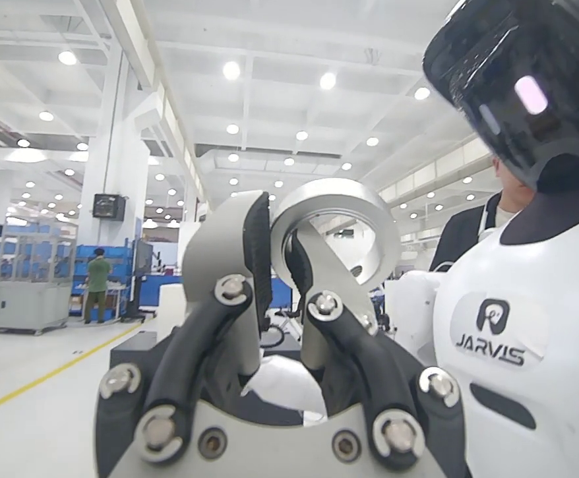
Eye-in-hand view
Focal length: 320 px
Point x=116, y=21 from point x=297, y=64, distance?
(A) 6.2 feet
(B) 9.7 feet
B
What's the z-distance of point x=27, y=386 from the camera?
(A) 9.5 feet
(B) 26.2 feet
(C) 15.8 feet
A
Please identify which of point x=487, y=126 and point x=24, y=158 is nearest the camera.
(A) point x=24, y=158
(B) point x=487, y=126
B
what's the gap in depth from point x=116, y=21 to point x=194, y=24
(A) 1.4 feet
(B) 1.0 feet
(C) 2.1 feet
C
